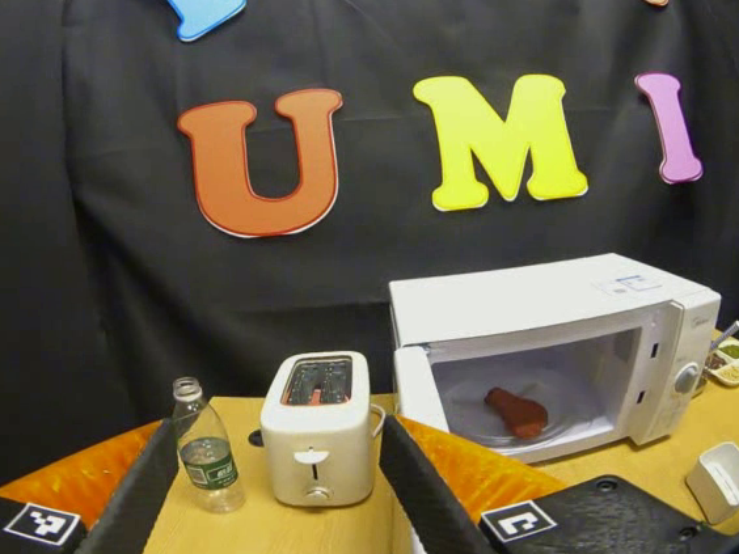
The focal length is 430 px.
As for the surface at 381,73 and the white microwave at 554,308, the farther away is the surface at 381,73.
The white toaster at 316,426 is at a depth of 0.39 m.
Of the surface at 490,4 and the surface at 305,464, nearest the camera position is the surface at 305,464.
From the viewpoint of this photo, the surface at 338,58 is 0.67 m away.
The surface at 47,185 has a depth from the camera of 0.54 m.
distance from the white toaster at 316,426 to the white microwave at 554,308 is roughly 0.28 m
Looking through the camera, the surface at 393,186 is about 0.73 m away.
